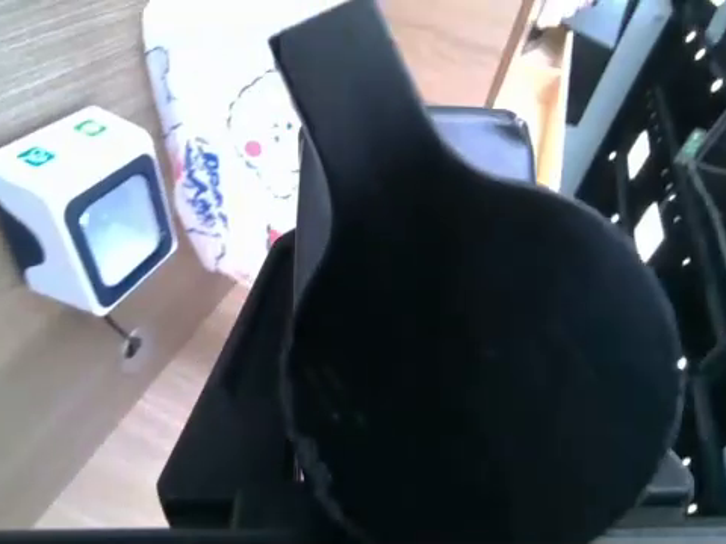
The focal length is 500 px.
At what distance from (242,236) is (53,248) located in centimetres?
19.0

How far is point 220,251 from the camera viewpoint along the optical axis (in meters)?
0.49

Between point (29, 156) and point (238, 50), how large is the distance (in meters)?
0.15

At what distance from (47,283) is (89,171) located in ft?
0.30

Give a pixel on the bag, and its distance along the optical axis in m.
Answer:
(221,168), 0.414 m

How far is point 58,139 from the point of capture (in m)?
0.28

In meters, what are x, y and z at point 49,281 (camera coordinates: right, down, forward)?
(-0.207, 0.006, 0.316)

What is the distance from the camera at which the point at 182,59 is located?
13.89 inches

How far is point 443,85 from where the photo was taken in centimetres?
82.1

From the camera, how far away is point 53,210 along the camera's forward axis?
0.27m

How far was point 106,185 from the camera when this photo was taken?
0.956 ft

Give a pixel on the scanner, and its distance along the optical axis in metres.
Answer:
(86, 204), 0.284 metres

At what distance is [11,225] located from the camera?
0.29m

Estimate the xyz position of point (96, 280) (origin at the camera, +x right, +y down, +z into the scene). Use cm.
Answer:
(-17.5, 0.5, 31.5)

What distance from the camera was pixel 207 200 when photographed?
0.45 metres
